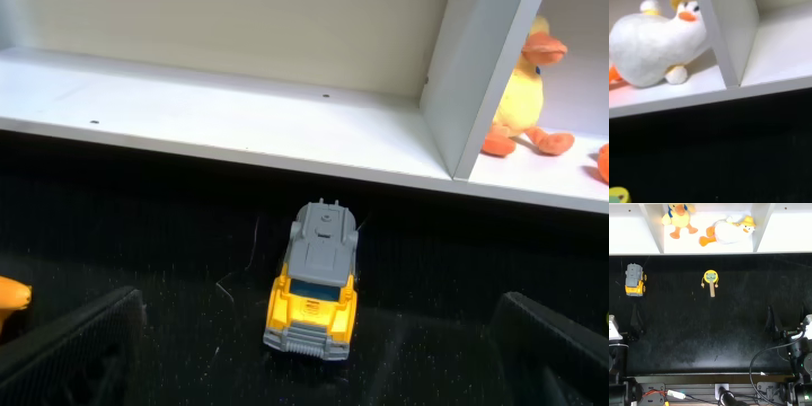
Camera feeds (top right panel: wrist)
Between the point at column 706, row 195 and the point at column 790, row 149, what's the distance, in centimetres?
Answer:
9.5 cm
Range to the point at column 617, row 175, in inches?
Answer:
16.6 in
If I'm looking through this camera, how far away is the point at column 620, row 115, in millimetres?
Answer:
371 mm
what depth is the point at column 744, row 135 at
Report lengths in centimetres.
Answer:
40.3 cm
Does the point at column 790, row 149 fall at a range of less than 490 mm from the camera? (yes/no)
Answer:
yes
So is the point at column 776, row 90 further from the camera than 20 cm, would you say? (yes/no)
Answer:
yes
